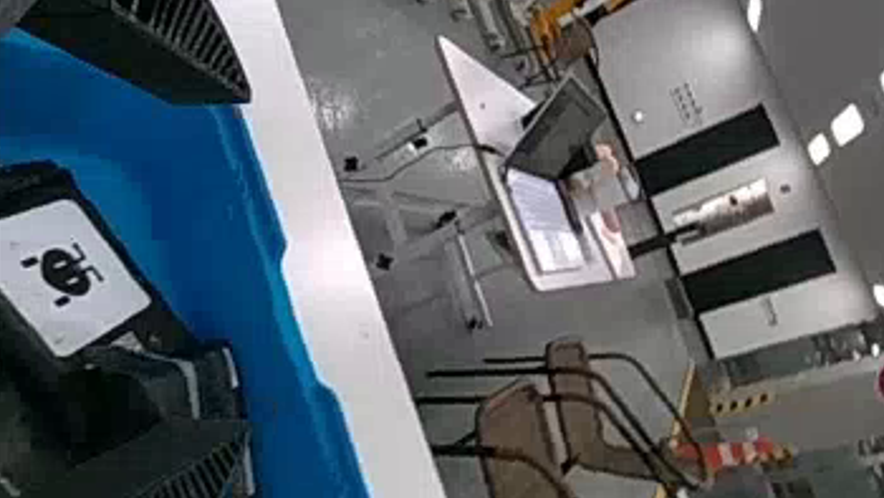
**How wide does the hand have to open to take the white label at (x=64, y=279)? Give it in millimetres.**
Something like 65 millimetres.

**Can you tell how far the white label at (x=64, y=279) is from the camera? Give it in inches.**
About 10.0 inches from the camera.

